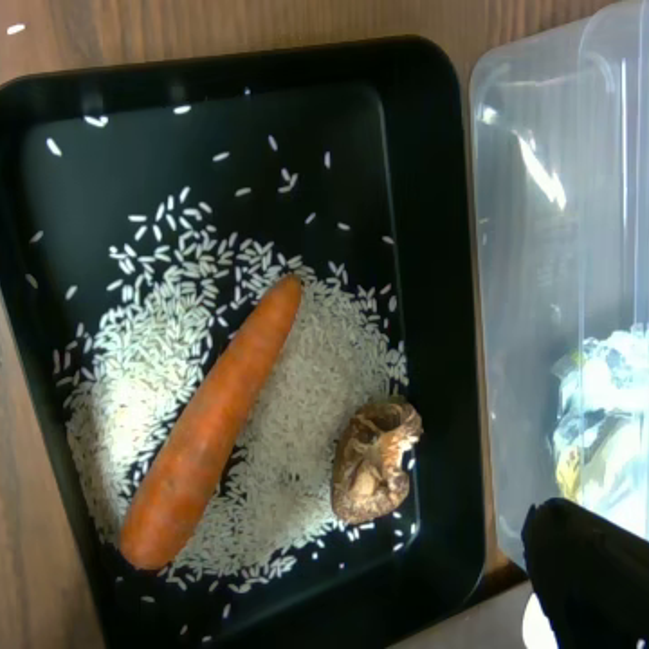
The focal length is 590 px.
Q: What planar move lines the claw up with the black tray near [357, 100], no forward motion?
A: 4.7 centimetres right, 4.8 centimetres up
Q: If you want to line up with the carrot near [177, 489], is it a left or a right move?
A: left
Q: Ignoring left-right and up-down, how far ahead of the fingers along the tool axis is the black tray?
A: 20.5 centimetres
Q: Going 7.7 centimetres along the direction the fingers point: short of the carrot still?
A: yes
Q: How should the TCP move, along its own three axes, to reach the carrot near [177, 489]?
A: 2.9 centimetres left, 9.0 centimetres down, 11.1 centimetres forward
